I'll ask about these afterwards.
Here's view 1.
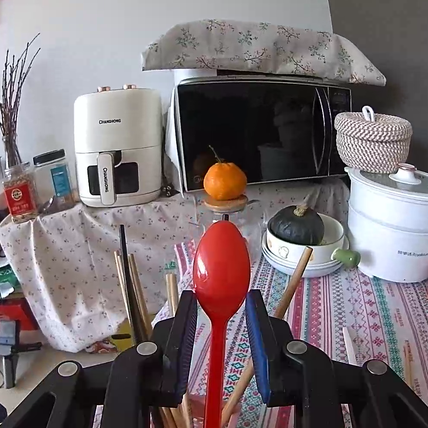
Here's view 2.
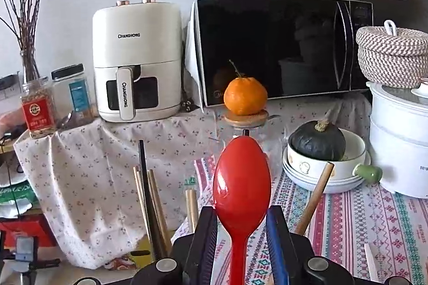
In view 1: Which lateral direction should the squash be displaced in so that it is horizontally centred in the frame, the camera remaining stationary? Left.
